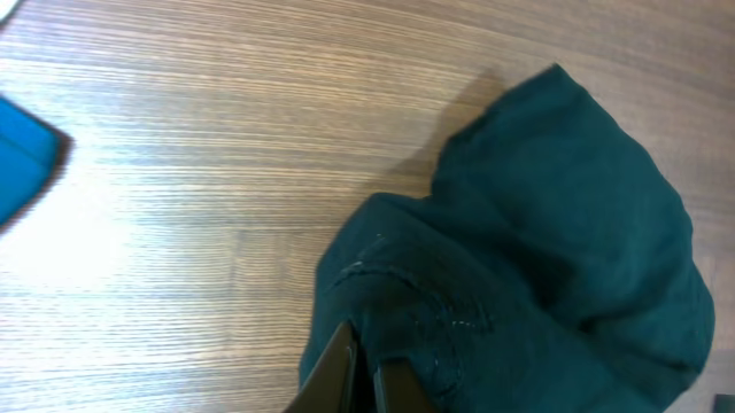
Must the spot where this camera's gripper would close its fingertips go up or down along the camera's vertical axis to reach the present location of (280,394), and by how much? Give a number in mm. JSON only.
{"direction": "down", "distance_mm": 107}

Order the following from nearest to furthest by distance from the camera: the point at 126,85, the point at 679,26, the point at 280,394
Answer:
1. the point at 126,85
2. the point at 280,394
3. the point at 679,26

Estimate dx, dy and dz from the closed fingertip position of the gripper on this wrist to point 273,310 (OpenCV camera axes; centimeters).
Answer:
(-7.0, 4.3, 18.4)

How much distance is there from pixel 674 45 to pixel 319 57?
36.9cm

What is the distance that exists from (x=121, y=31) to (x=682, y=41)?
517 millimetres

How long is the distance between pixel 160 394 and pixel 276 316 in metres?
0.094

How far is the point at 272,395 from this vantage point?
0.278 meters

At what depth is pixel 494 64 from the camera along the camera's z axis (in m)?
0.328

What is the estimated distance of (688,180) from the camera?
0.383 m

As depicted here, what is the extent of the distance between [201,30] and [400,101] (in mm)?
158

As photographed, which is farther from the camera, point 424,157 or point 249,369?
point 424,157

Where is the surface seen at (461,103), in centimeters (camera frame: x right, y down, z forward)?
(7.9, -8.9, 31.9)

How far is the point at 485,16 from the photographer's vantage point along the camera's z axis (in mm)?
326

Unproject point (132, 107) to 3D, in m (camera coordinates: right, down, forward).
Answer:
(-0.164, -0.070, 0.258)

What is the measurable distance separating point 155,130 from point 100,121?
0.035m

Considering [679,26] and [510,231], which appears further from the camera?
[679,26]

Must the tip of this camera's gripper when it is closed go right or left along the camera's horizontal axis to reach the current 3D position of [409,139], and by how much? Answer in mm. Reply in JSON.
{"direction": "right", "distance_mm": 35}

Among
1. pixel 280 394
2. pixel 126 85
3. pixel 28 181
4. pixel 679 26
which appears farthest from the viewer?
pixel 679 26

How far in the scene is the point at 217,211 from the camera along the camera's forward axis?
10.64 inches

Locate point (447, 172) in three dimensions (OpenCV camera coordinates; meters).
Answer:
(0.064, -0.028, 0.303)

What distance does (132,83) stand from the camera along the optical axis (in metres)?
0.258

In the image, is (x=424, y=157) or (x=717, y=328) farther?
(x=717, y=328)

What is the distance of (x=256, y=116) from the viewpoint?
27.8 cm

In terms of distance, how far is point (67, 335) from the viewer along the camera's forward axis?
246 millimetres

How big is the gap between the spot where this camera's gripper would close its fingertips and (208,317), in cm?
21.2

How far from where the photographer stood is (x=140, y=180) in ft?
0.847

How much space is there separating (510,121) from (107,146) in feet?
0.985
